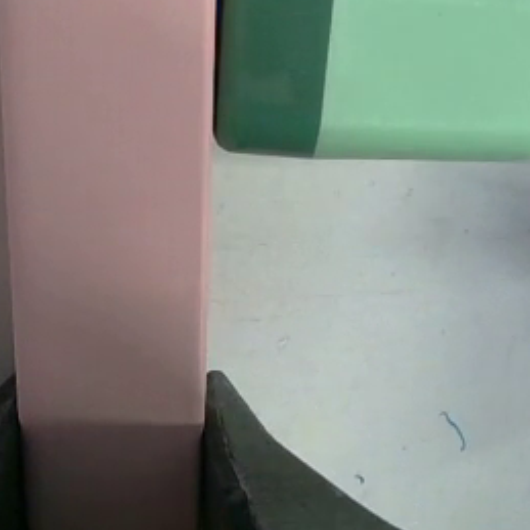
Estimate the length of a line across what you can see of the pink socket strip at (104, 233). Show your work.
True span: about 2.5 cm
Edge pixels: (11, 233), (205, 233)
Span in the image = 205 - 11 = 194 px
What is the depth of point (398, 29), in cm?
10.1
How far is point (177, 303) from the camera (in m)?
0.107
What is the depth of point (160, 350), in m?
0.109
